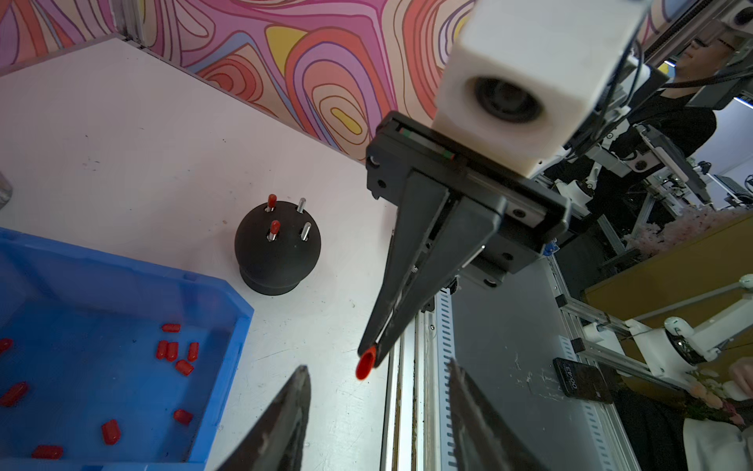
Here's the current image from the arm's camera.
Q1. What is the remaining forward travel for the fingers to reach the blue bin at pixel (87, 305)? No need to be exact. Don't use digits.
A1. seventeen centimetres

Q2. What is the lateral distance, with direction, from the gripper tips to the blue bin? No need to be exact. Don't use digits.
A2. thirty-four centimetres to the left

